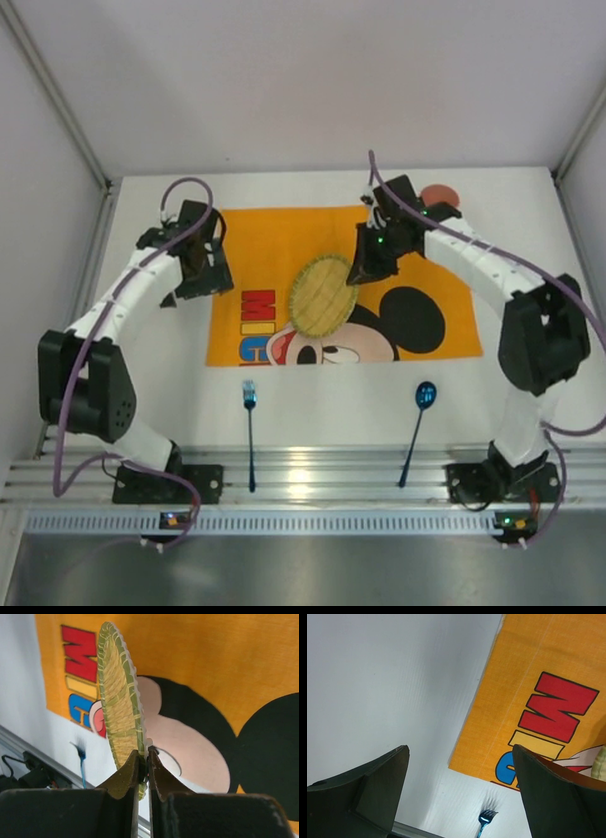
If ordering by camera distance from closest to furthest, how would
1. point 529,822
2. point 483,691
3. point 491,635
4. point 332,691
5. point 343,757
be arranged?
point 529,822 → point 491,635 → point 483,691 → point 332,691 → point 343,757

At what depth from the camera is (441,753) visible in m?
0.279

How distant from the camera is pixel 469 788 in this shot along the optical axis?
0.298 m

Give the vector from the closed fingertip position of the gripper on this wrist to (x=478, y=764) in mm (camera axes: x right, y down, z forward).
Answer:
(29, 39, 128)

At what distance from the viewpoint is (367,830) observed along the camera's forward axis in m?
0.086

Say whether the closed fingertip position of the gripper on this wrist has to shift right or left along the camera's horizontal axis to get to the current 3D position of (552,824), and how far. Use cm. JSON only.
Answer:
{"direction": "right", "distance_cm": 4.3}

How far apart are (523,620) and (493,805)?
0.900 ft

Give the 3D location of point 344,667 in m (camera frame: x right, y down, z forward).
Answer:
(-0.155, -0.080, 0.245)

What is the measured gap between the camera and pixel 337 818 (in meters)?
0.066

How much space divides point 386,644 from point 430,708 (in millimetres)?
98

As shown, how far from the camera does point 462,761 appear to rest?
27.8 cm

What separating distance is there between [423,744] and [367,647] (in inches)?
5.88

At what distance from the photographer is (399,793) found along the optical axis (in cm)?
12.9

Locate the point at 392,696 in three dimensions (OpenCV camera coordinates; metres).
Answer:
(-0.093, -0.041, 0.253)

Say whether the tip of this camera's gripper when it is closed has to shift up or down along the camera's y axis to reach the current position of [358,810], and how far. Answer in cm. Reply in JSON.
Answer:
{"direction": "down", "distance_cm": 1.7}

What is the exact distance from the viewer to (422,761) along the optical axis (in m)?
0.288

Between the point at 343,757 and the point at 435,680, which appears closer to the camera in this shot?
the point at 435,680

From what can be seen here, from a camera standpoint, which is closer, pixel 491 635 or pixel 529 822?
pixel 529 822

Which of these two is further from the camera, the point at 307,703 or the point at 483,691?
the point at 307,703

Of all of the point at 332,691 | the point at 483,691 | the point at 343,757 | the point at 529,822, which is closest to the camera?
the point at 529,822

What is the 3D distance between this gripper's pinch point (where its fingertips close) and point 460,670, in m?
0.120

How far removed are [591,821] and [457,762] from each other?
224 mm

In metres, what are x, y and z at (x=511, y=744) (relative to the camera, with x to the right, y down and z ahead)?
(0.075, 0.026, 0.259)

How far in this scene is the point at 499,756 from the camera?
26.9 centimetres

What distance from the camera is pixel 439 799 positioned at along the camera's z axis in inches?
12.43

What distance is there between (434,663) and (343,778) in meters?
0.182

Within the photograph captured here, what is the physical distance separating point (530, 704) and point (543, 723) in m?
0.033
